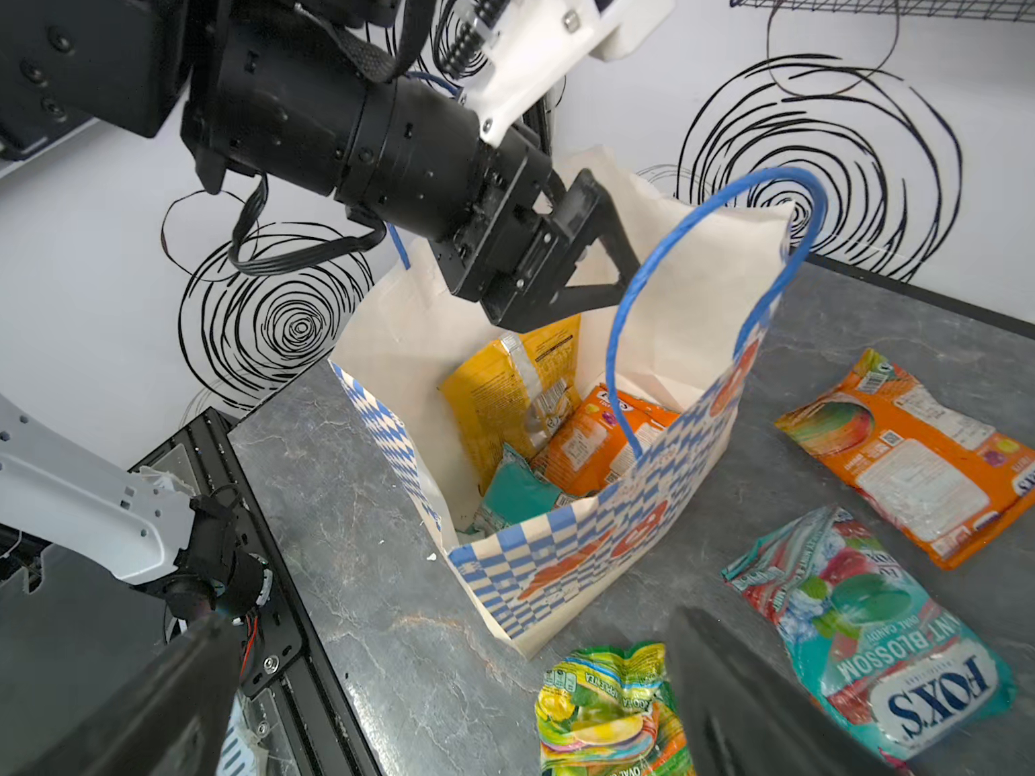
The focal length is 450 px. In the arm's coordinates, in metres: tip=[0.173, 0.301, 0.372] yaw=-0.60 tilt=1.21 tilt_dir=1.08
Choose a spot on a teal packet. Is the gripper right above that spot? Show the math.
Teal packet: pixel (897, 667)
Going straight down, the gripper lands at: (567, 749)
Offset right in the picture ≈ 0.225 m
Offset up in the picture ≈ 0.035 m
Picture right, in the arm's axes = (cos(yaw), sin(yaw)) = (cos(-0.60), sin(-0.60)) = (0.825, -0.565)
Picture up, in the arm's axes = (-sin(yaw), cos(yaw)) = (0.565, 0.825)
Move = offset right × picture right + offset up × picture up = 0.225 × (0.825, -0.565) + 0.035 × (0.565, 0.825) = (0.205, -0.098) m
Goal = tip + move = (0.173, 0.301) + (0.205, -0.098) = (0.378, 0.203) m
Length of the move = √(0.205² + (-0.098)²) = 0.227 m
Lined up (within 0.02 m)? 0.227 ≥ 0.02, so no
